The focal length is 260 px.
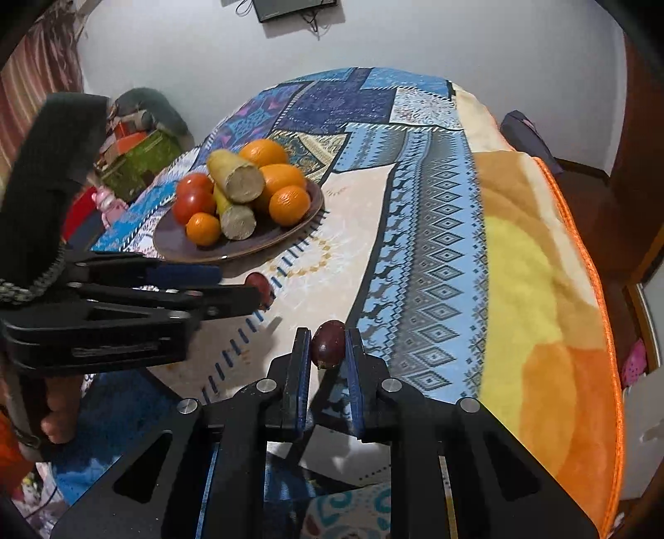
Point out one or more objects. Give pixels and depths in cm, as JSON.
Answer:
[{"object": "dark red fruit", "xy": [328, 344], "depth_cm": 11.8}, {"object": "patterned blanket", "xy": [432, 257], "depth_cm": 17.0}]

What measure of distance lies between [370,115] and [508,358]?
41.1cm

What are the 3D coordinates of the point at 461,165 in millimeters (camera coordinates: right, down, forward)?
(128, -103, 200)

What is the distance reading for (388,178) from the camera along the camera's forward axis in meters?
0.24

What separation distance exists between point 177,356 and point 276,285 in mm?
119

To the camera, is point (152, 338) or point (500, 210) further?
point (500, 210)

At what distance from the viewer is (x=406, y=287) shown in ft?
0.54

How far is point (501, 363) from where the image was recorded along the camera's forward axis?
11.6cm

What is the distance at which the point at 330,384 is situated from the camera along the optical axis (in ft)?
0.45

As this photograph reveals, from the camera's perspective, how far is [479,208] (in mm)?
171

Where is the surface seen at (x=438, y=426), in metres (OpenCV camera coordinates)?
(0.034, 0.045, 0.061)

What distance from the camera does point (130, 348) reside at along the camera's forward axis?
6.5 cm

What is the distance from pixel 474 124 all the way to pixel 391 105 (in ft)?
0.53

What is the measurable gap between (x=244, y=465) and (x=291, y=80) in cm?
74.6

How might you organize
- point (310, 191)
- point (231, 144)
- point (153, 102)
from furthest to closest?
point (153, 102), point (231, 144), point (310, 191)

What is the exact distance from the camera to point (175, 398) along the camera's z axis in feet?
0.46

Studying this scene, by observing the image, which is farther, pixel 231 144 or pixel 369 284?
pixel 231 144

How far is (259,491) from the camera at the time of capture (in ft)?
0.14
